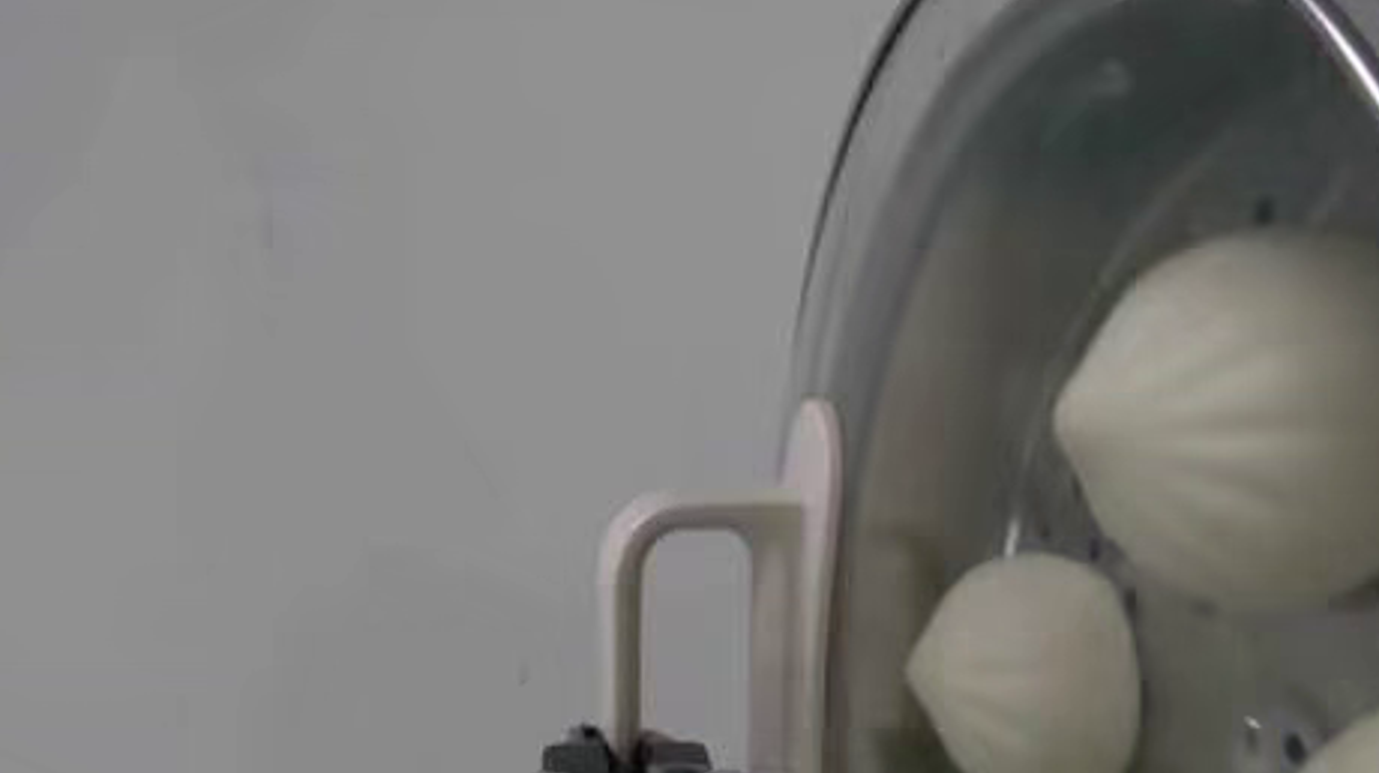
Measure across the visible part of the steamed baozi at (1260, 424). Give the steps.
Actual span ≈ 7.6 cm
Edges: (1167, 579), (1368, 245)
Span in the image = √((1368 - 1167)² + (579 - 245)²) = 390 px
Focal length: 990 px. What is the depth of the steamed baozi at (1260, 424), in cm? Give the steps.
Distance from the camera = focal length × actual span / span in the image = 990 × 7.6 / 390 = 19.3 cm
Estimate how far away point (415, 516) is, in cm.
51.0
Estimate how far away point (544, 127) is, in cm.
49.5
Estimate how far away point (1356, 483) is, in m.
0.188
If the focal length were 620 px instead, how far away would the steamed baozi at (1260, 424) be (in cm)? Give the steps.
Distance from the camera = focal length × actual span / span in the image = 620 × 7.6 / 390 = 12.1 cm
